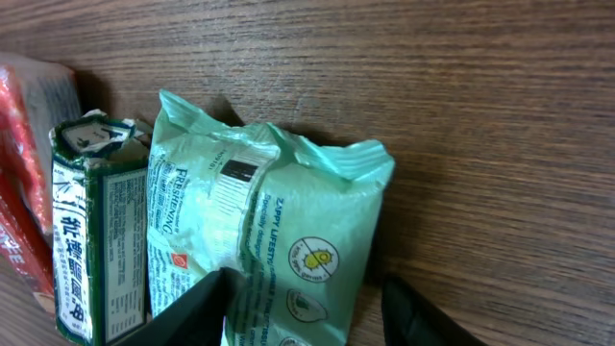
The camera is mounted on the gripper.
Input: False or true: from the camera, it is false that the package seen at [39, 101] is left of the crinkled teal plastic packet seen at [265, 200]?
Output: false
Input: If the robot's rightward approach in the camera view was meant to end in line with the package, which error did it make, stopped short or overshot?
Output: overshot
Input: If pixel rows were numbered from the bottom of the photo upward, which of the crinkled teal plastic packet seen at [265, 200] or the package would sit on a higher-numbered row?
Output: the package
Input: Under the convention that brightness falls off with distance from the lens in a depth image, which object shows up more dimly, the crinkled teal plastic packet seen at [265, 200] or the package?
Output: the package
